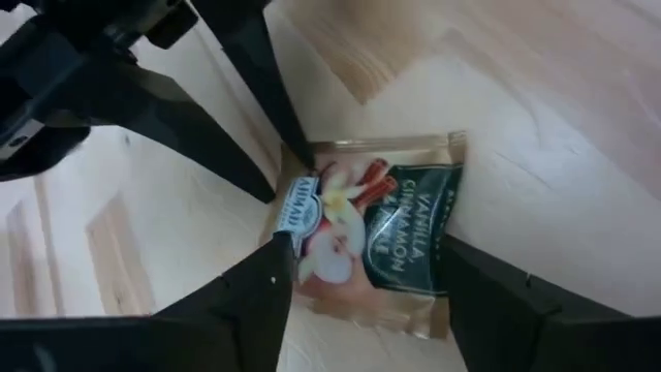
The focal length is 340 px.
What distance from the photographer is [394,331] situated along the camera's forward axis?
0.11 meters

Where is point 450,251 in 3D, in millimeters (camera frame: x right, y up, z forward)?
(33, -17, 91)

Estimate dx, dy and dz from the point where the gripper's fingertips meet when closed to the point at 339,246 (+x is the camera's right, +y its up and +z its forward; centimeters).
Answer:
(-0.8, -0.2, 0.9)

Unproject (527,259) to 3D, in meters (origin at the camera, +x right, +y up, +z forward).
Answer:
(0.054, -0.020, 0.092)

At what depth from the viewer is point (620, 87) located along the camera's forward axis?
0.09 m

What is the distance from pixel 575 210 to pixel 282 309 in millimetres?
83

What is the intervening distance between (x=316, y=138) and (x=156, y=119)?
0.187 feet

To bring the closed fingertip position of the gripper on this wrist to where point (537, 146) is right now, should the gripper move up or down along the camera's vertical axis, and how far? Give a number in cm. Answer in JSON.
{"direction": "up", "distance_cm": 3.0}

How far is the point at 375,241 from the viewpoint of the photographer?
112 mm

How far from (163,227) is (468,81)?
0.485 feet

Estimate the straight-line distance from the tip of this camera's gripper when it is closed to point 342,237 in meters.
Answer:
0.01

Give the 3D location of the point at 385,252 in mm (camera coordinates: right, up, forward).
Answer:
(18, -21, 110)

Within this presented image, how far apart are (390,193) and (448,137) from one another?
26mm

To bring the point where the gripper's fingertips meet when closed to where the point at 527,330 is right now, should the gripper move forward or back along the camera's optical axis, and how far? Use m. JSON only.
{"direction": "back", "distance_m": 0.047}

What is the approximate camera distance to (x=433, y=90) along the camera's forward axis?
0.372ft

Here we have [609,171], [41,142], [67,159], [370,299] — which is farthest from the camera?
[67,159]

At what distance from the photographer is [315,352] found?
0.12 meters

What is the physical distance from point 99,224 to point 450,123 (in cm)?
19.2

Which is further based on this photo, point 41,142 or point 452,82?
point 41,142

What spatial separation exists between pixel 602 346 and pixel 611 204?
54 millimetres

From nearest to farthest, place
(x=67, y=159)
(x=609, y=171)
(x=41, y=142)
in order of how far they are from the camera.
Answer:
(x=609, y=171), (x=41, y=142), (x=67, y=159)

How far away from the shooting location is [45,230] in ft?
0.70

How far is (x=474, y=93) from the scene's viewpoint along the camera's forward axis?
10.7 cm

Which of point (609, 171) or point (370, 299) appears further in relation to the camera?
point (370, 299)

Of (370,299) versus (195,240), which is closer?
(370,299)

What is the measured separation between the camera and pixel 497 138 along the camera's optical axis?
10.2 cm

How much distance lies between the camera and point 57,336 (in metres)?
0.04
